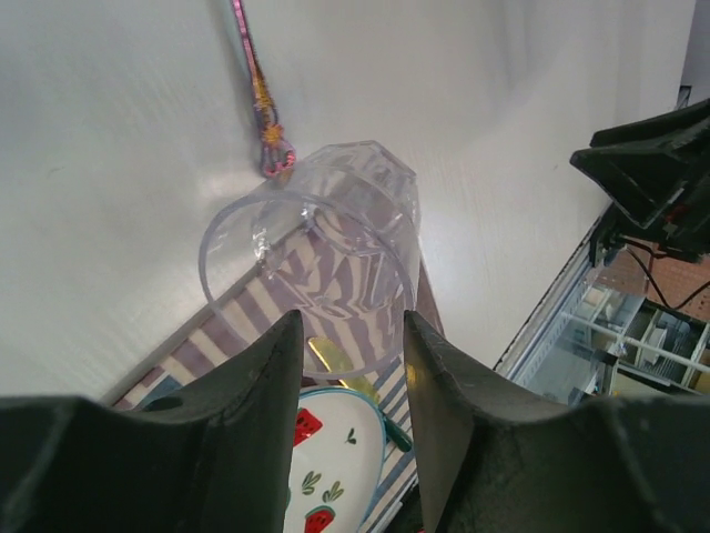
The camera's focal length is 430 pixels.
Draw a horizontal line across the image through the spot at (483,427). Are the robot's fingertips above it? yes
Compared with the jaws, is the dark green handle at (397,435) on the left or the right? right
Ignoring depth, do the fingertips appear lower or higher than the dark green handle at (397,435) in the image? higher
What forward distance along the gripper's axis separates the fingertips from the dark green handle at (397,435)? 48mm
